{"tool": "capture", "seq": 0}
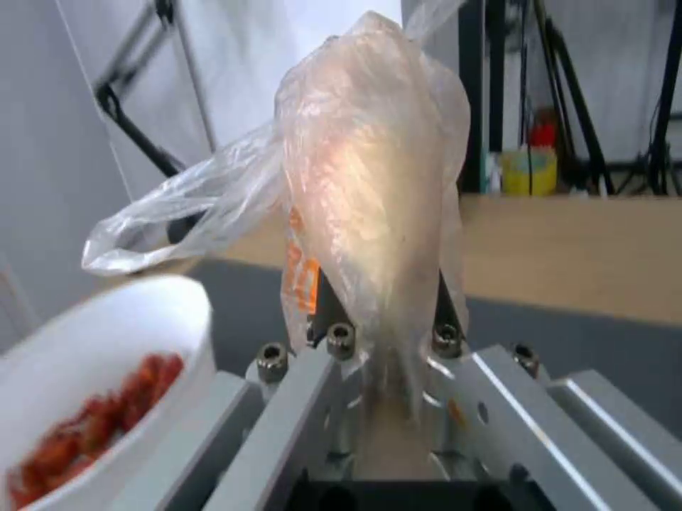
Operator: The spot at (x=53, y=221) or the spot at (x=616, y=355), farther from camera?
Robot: The spot at (x=53, y=221)
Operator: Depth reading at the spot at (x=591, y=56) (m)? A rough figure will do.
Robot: 2.13 m
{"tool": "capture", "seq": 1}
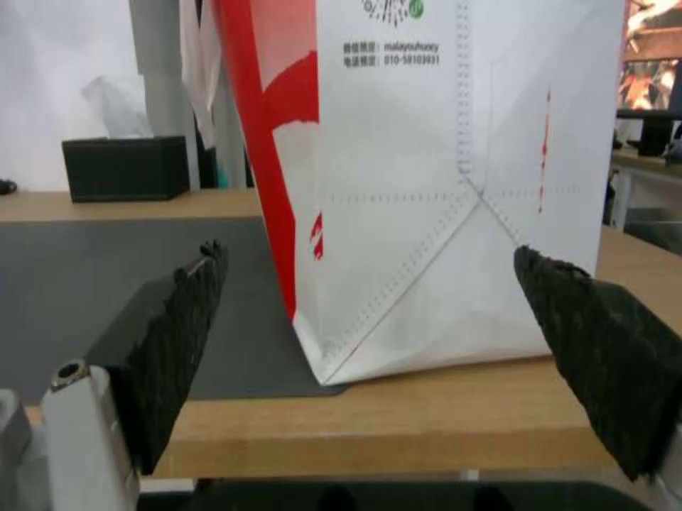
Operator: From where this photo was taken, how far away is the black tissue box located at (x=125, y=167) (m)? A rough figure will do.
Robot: 0.70 m
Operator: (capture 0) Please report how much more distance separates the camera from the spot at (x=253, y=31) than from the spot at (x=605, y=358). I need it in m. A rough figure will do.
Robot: 0.39 m
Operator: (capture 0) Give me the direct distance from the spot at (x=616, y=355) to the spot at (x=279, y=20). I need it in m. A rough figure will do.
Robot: 0.67 m
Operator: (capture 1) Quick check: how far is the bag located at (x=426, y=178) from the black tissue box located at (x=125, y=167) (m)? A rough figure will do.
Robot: 0.71 m
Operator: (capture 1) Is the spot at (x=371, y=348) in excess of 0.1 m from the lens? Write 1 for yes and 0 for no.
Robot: 1
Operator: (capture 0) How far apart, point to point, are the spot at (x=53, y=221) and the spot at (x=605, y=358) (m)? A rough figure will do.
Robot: 1.17 m
